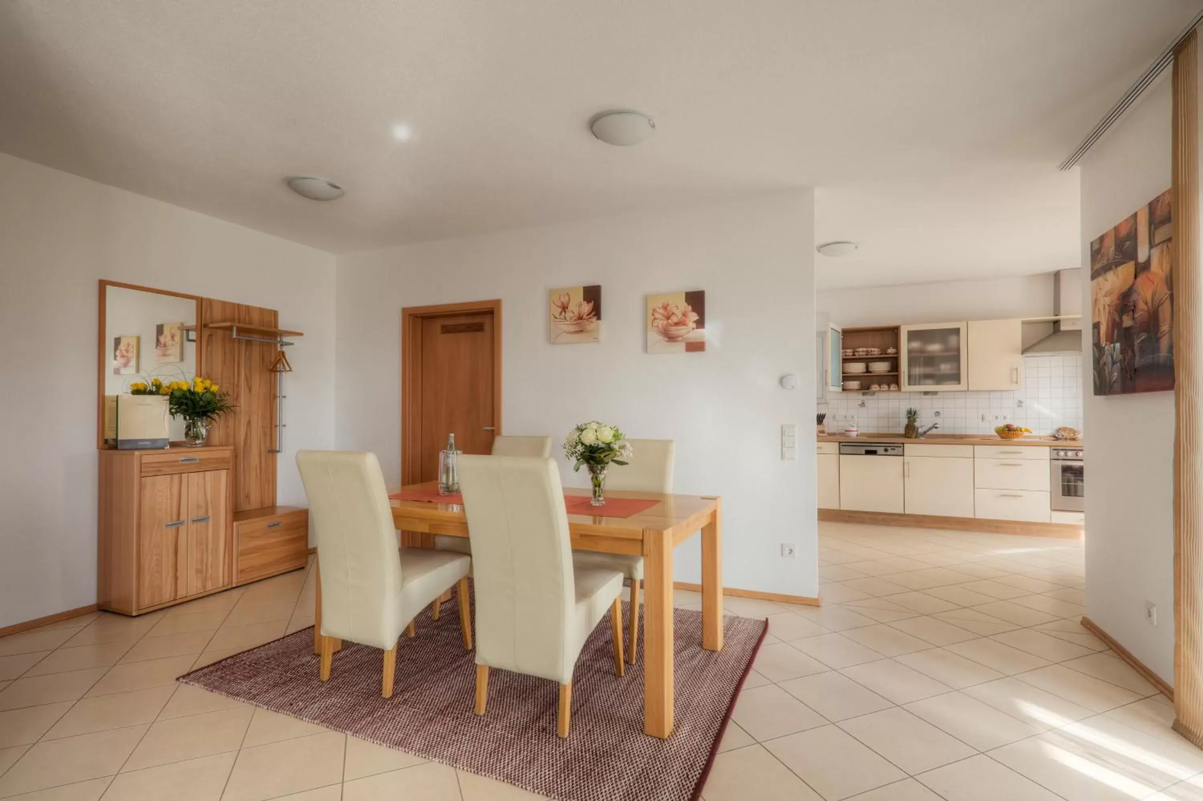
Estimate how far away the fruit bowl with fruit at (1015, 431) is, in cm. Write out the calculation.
Edges: (994, 431), (1031, 431)
True size ~ 37.1 cm
Size in the image = 1031 - 994 = 37 px
Focal length ~ 560 px
Depth = focal length * true size / size in the image = 560 * 37.1 / 37 = 561.5 cm
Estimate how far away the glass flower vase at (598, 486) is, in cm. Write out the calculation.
Edges: (597, 465), (599, 506)
True size ~ 18.5 cm
Size in the image = sqrt((599 - 597)**2 + (506 - 465)**2) = 41 px
Depth = focal length * true size / size in the image = 560 * 18.5 / 41 = 252.7 cm
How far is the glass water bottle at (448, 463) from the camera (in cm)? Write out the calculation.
Edges: (448, 433), (448, 494)
True size ~ 30.6 cm
Size in the image = 494 - 433 = 61 px
Depth = focal length * true size / size in the image = 560 * 30.6 / 61 = 280.9 cm
